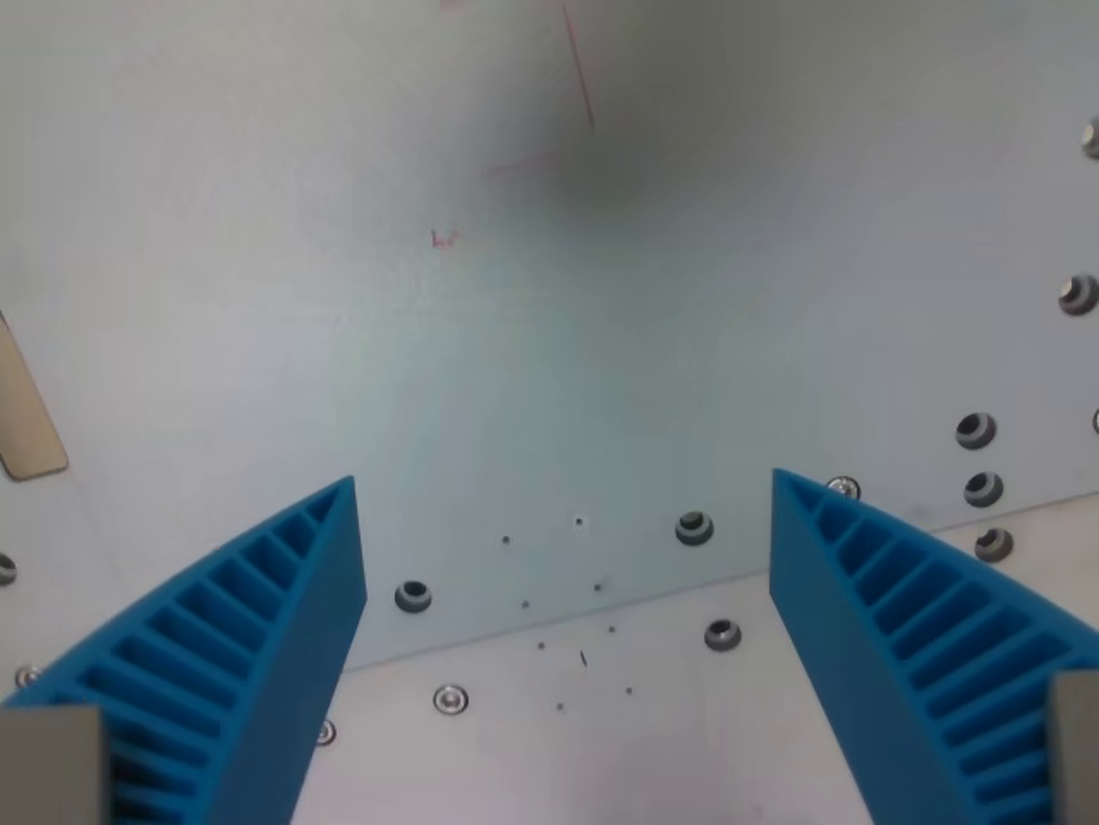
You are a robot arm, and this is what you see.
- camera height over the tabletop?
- 44.4 cm
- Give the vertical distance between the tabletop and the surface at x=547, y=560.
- 0.0 cm
